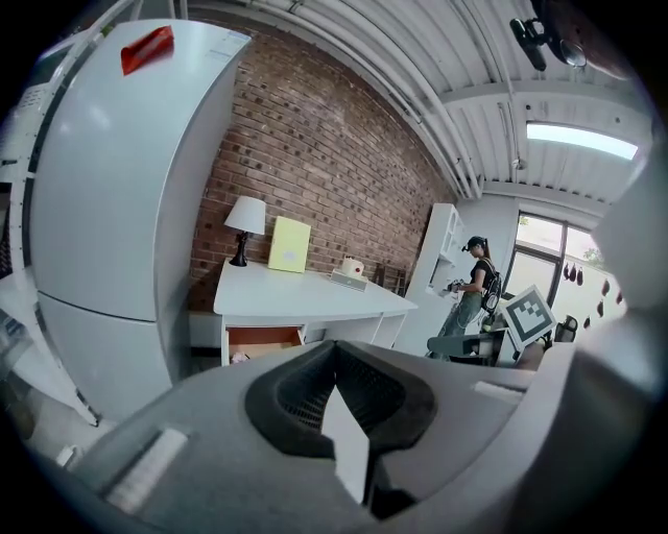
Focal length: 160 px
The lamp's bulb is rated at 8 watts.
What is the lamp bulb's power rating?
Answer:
The lamp's bulb is rated at 8 watts.
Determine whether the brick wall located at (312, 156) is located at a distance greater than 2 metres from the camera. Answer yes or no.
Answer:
No
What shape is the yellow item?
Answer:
The yellow item is rectangular.
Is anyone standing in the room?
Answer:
Yes, a person is standing near the back of the room.
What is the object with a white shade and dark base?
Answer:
A table lamp.
